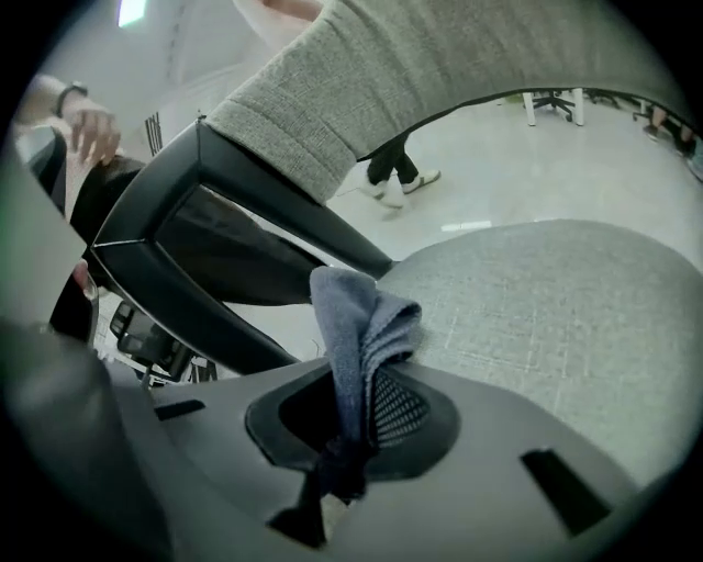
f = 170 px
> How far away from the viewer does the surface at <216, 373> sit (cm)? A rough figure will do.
104
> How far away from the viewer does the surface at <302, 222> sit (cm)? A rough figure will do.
13
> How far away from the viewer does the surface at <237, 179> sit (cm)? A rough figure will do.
9
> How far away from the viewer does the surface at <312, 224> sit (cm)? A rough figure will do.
13
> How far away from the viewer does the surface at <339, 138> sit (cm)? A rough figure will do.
11
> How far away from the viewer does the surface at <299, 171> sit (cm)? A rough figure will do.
11
